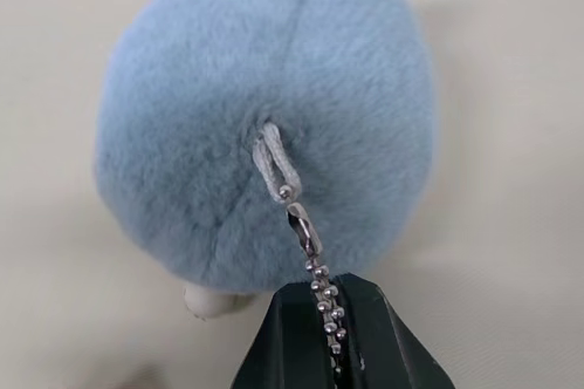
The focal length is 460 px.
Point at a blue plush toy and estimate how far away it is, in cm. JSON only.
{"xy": [311, 54], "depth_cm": 8.4}
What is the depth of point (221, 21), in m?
0.086
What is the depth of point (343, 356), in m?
0.070
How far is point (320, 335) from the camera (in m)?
0.070
